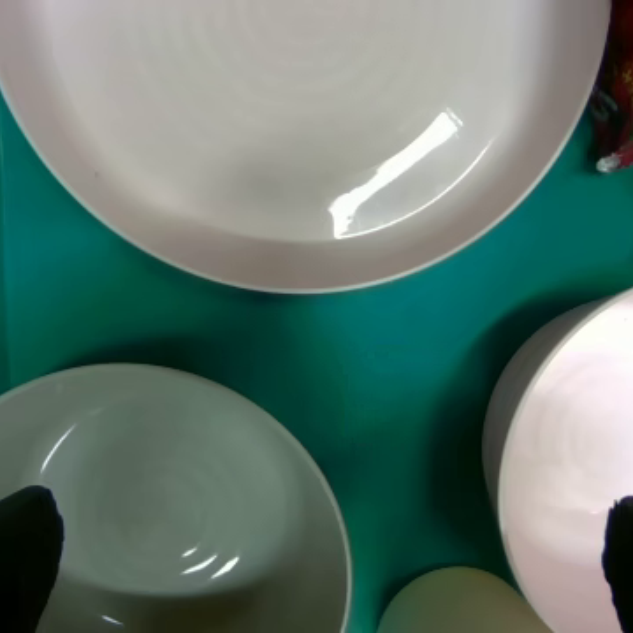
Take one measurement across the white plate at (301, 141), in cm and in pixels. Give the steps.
Actual size ≈ 15.7 cm
Edge pixels: (34, 145), (563, 145)
Size in pixels = 563 − 34 = 529 px
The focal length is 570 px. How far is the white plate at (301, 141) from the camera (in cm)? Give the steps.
Distance from the camera = focal length × actual size ÷ size in pixels = 570 × 15.7 ÷ 529 = 16.9 cm
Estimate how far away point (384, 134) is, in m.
0.188
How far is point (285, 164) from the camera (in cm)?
18.7
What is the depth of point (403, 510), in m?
0.202
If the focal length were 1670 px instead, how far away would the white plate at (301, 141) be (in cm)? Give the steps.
Distance from the camera = focal length × actual size ÷ size in pixels = 1670 × 15.7 ÷ 529 = 49.6 cm
